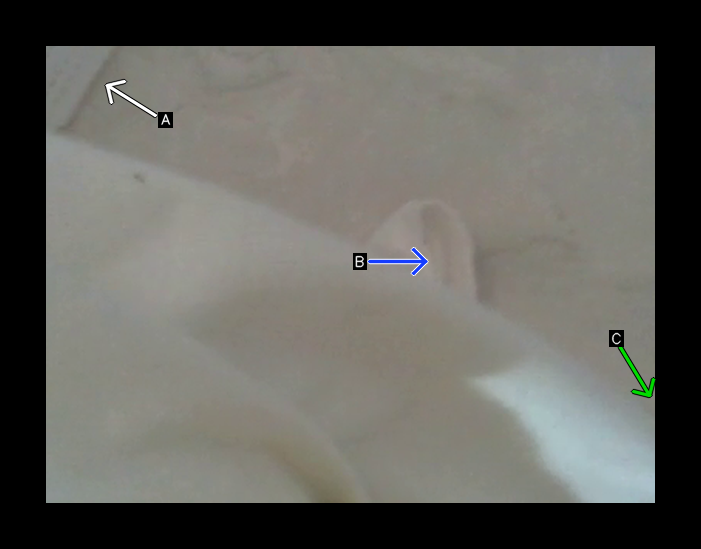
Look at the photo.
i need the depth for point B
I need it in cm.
Maybe 29 cm.

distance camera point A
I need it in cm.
Roughly 45 cm.

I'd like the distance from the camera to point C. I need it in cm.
Looks like 23 cm.

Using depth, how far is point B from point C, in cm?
approx 11 cm

